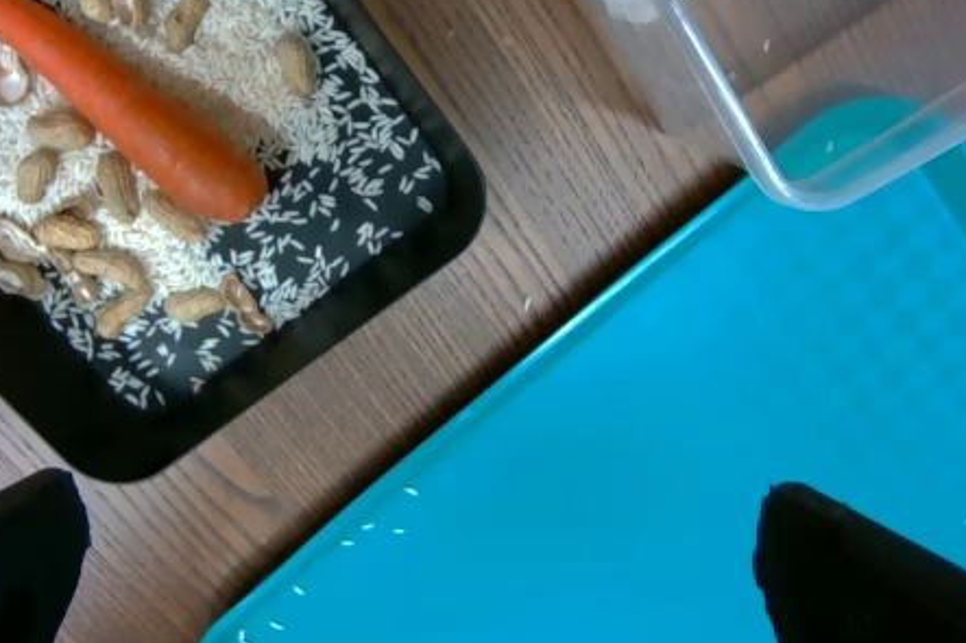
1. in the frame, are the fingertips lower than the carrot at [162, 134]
Yes.
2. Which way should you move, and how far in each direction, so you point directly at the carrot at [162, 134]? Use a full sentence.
For the TCP to aim directly at the carrot, the required in-plane correction is 0.090 m left and 0.003 m up.
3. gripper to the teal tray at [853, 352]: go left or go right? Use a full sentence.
In this image, the teal tray at [853, 352] sits on the gripper's right.
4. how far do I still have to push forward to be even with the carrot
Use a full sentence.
The along-axis distance from the fingertips to the carrot works out to 0.169 m.
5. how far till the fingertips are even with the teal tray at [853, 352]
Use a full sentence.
To be level with the teal tray at [853, 352], the gripper must still advance 0.190 m.
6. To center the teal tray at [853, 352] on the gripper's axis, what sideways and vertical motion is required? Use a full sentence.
To center the teal tray at [853, 352] on the tool axis, the gripper moves 0.190 m right and 0.101 m down.
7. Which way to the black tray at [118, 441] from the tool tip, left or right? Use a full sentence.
The black tray at [118, 441] lies to the gripper's left.
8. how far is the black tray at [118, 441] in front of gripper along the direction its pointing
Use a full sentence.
Only counting the approach direction, the black tray at [118, 441] is forward of the fingertip plane by 0.152 m.
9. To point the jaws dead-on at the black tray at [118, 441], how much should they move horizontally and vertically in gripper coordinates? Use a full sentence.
The sideways and vertical offset from the gripper's axis to the black tray at [118, 441] is 0.122 m left and 0.119 m down.
